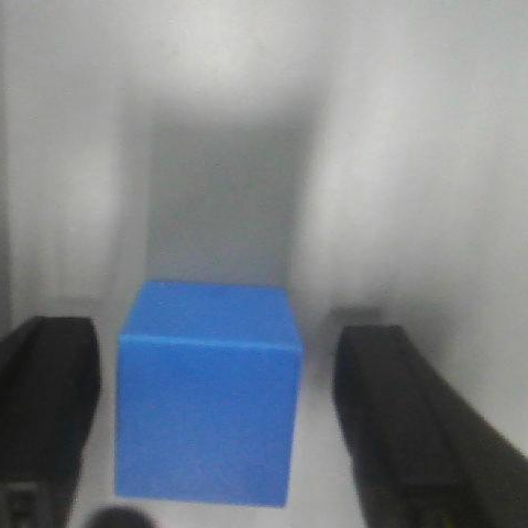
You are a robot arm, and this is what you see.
The depth of the blue block is 104 mm.
The estimated width of the blue block is 34 mm.
